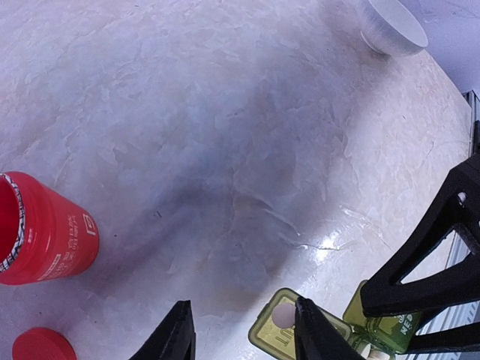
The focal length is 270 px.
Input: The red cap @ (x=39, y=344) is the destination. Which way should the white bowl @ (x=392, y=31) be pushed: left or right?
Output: Left.
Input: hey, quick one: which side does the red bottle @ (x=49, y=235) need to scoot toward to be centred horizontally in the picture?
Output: Right.
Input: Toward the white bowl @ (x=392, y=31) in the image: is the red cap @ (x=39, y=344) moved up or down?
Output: Up.
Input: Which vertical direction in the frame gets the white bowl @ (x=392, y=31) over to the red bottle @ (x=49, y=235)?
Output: Down.
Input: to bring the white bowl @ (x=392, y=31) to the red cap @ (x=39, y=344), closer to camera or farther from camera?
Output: Closer.
